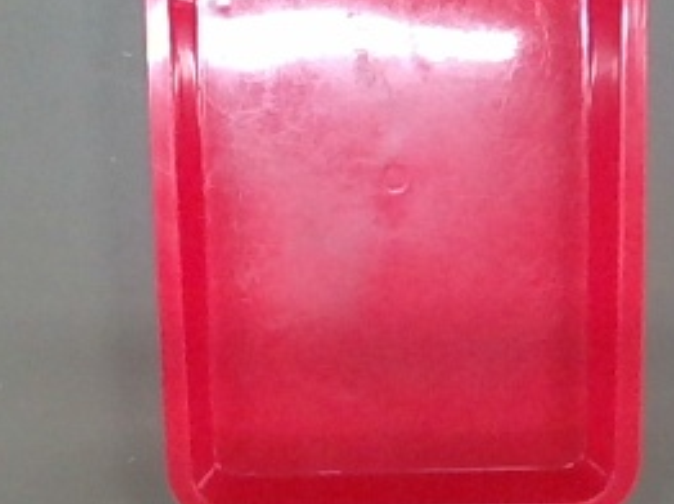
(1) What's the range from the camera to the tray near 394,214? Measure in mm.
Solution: 568
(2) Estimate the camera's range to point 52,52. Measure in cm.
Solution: 55.8
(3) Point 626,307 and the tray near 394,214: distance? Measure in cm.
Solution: 13.6
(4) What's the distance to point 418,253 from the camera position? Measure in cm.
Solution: 57.1
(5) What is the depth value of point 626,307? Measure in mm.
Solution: 545
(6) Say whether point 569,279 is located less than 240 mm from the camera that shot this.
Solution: No
